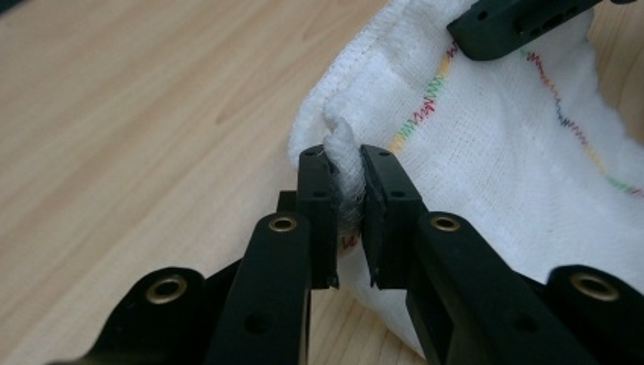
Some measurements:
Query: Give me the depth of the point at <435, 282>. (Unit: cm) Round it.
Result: Roughly 6 cm.
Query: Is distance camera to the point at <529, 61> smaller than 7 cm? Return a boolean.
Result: False
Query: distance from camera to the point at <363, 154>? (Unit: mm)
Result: The camera is 104 mm from the point at <363, 154>.
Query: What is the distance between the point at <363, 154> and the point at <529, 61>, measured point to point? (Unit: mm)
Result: It's about 95 mm.
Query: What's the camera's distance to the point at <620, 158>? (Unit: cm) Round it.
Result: Somewhere near 15 cm.
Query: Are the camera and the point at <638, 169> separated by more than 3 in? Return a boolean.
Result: True
